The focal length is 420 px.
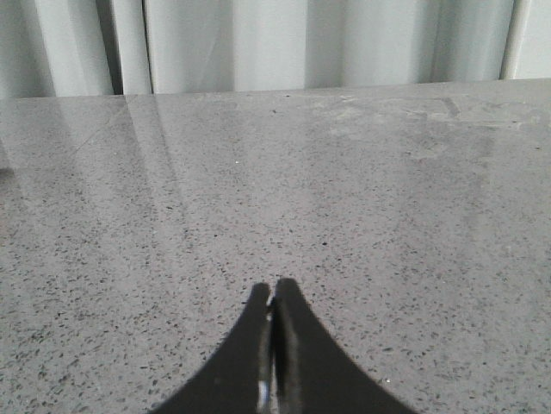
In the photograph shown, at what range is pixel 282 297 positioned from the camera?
0.101 m

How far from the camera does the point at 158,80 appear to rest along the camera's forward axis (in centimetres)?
63.5

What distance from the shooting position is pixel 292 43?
61.4 centimetres

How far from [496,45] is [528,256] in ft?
1.569

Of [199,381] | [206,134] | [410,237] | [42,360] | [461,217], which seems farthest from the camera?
[206,134]

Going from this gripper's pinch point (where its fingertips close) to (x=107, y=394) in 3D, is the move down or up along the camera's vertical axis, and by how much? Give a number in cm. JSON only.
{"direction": "down", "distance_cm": 5.2}

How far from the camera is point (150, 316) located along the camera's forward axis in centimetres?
22.4

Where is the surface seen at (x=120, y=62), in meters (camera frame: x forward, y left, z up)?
(0.629, 0.225, 0.198)

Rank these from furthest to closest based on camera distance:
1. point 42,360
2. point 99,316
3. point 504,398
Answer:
point 99,316 → point 42,360 → point 504,398

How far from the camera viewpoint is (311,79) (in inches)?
25.37

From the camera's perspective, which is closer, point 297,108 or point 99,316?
point 99,316

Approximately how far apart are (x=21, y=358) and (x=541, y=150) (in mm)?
437

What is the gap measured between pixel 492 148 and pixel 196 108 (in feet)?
1.179

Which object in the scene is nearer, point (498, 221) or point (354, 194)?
point (498, 221)

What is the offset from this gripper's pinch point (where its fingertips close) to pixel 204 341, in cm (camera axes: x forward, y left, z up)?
(9.0, 3.6, -3.8)

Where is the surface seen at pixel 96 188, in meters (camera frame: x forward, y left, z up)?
(0.363, 0.150, 0.007)

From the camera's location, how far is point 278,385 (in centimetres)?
9.6

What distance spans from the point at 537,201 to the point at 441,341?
17.6 centimetres

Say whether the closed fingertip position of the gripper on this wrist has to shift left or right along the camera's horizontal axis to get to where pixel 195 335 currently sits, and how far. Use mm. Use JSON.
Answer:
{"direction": "left", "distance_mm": 41}

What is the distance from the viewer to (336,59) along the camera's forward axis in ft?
2.079

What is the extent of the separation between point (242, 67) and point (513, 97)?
0.373 m

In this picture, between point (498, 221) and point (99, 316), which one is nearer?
point (99, 316)

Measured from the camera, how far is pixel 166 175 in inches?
15.03

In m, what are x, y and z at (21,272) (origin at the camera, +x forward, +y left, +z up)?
(0.261, 0.154, -0.046)

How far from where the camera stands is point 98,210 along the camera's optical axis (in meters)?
0.329

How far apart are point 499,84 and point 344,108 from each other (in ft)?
0.830

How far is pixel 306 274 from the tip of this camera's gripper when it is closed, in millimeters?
135
